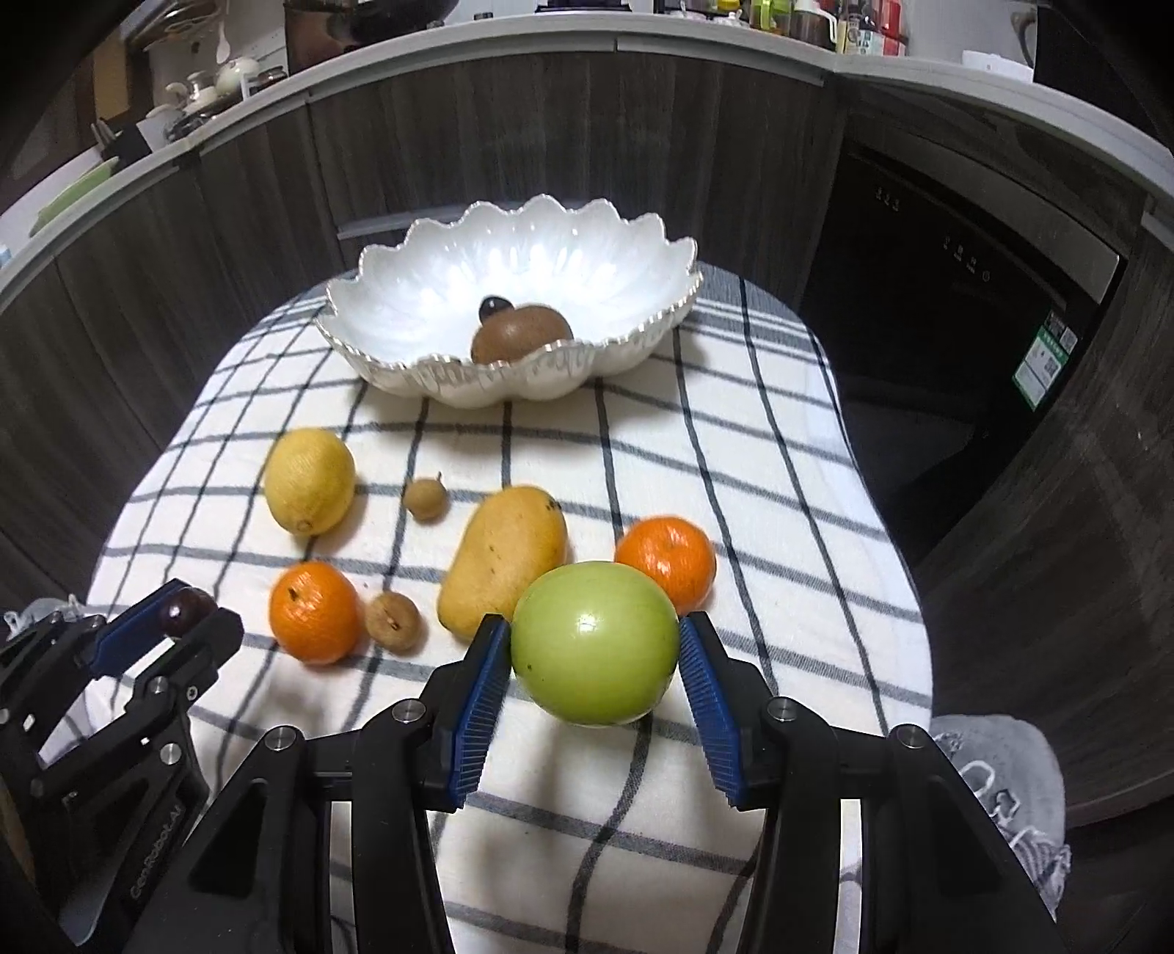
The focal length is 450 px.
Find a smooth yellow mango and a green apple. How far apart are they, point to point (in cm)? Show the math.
Smooth yellow mango: pixel (515, 538), depth ≈ 19.1 cm
Green apple: pixel (596, 637), depth ≈ 9.7 cm
Gap across the image ≈ 3.7 cm
Depth gap = 19.1 - 9.7 = 9.4 cm
Straight-line distance = √(gap across the image² + depth gap²) = √(3.7² + 9.4²) = 10.1 cm
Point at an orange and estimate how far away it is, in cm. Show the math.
Location: (670, 551)
Edges: (634, 524), (709, 589)
Size in pixels = √((709 - 634)² + (589 - 524)²) = 99 px
Physical size ≈ 4.3 cm
Depth = focal length · physical size / size in pixels = 450 · 4.3 / 99 = 19.5 cm
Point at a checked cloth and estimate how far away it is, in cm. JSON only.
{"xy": [593, 839], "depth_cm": 14.5}
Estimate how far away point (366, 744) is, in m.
0.065
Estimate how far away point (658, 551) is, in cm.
18.7
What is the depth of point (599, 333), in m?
0.332
